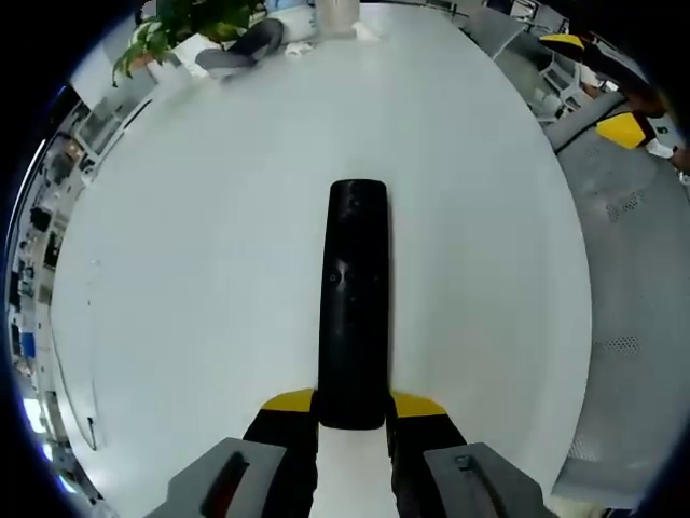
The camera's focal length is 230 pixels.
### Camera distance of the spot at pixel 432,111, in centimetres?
Around 17.5 centimeters.

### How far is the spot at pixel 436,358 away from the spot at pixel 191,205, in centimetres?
The distance is about 23.4 centimeters.

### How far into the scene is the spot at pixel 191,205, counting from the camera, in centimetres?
Somewhere near 16.2 centimeters.

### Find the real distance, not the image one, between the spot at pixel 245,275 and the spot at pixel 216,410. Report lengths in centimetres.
Best guess: 10.4 centimeters.

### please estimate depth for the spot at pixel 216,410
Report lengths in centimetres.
It's 12.1 centimeters away.

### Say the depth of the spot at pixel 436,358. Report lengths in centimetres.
The depth is 12.6 centimeters.

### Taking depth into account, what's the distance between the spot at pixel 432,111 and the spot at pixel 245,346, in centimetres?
I'd say 26.3 centimeters.

